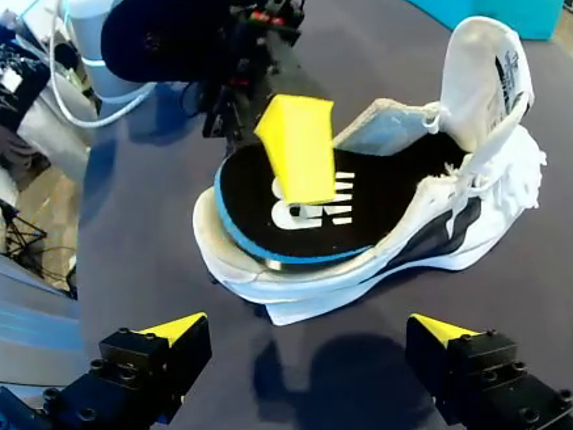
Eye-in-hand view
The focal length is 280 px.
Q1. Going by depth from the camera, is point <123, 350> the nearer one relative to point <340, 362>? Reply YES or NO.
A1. YES

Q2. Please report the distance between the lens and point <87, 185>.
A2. 33.7 centimetres

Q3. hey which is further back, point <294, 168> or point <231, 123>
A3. Point <231, 123>

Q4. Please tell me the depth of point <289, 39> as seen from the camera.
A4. 13.1 centimetres

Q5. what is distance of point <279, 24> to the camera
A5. 12.1 centimetres

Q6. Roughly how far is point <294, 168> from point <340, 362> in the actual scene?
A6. 15.8 centimetres

